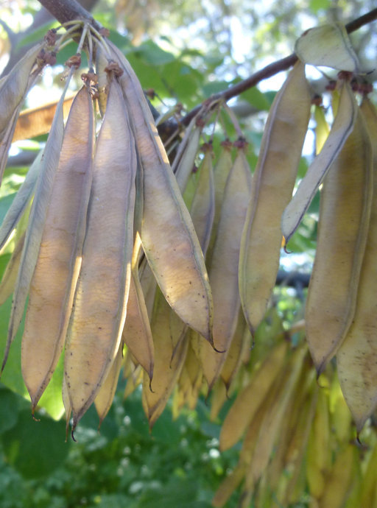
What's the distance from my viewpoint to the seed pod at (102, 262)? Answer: approx. 188 mm
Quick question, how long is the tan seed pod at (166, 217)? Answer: approx. 86 mm
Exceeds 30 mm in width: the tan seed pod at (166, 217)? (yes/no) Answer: no
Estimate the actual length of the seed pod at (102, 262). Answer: approx. 91 mm
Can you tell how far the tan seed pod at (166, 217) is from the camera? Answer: approx. 200 mm
